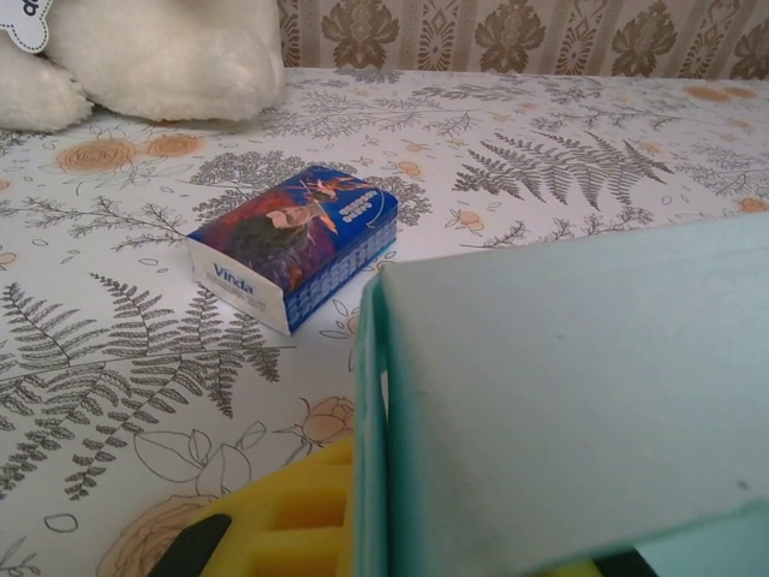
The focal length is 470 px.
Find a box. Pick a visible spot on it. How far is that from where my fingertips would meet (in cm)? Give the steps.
Where the fingertips would meet: pixel (397, 460), depth ~ 9.4 cm
Box: pixel (273, 257), depth ~ 16.8 cm
Forward = object depth - fingertip depth = 16.8 - 9.4 = 7.4 cm
Right of the fingertips ~ -4.3 cm
Down from the fingertips ~ -4.6 cm
Distance = sqrt(forward**2 + right**2 + down**2) = sqrt(7.4**2 + (-4.3)**2 + (-4.6)**2) = 9.7 cm
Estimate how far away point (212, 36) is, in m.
0.255
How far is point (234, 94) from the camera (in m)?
0.254
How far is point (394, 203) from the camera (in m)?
0.204
